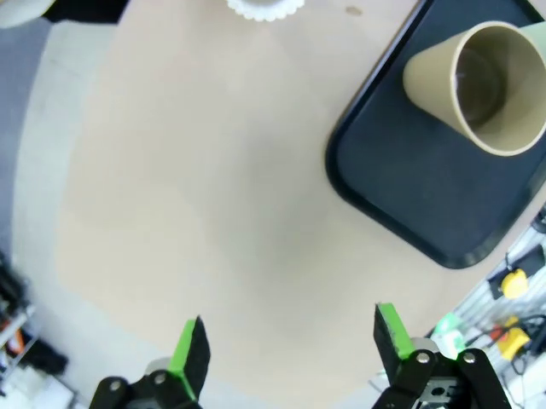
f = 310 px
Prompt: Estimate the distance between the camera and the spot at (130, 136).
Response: Roughly 35.8 cm

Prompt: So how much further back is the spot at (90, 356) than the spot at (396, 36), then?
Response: Roughly 177.4 cm

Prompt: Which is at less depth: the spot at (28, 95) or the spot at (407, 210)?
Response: The spot at (407, 210)

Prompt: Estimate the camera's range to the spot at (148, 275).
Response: Roughly 44.4 cm

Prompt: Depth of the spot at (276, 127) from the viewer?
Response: Roughly 33.2 cm

